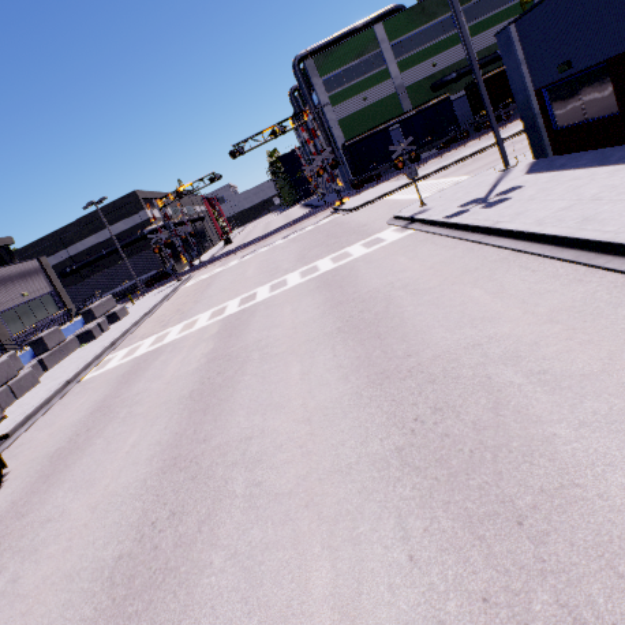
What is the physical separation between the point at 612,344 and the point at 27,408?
1706cm

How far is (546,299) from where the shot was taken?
7291mm

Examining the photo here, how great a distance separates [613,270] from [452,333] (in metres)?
2.52

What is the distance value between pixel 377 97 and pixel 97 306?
124 feet

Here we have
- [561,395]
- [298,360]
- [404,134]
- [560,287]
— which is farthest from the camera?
[404,134]

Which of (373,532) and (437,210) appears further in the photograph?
(437,210)

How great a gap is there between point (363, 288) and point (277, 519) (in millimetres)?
8115

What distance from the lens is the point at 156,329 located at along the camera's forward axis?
21037 mm

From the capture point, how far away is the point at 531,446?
4.52 metres

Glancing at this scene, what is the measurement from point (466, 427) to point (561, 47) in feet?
48.9

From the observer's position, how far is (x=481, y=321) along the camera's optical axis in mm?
7492

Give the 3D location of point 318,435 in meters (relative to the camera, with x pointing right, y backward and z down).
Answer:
(0.05, -6.17, 1.73)

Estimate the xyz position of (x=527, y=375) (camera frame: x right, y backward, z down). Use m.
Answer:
(2.56, -5.62, 0.77)

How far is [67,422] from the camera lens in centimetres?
1211

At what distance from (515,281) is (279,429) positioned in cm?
510

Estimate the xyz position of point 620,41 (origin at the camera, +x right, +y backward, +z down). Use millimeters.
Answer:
(8201, -12687, -7316)

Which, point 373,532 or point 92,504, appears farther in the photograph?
point 92,504

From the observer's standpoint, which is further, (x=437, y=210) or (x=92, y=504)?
(x=437, y=210)

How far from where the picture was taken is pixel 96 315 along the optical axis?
28.9 metres

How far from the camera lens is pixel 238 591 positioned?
4169 millimetres

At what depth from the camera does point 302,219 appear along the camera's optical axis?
148ft

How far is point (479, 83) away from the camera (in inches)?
709

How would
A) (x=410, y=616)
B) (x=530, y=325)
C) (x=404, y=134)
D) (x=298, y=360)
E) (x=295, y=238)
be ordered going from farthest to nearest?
(x=404, y=134) > (x=295, y=238) > (x=298, y=360) > (x=530, y=325) > (x=410, y=616)
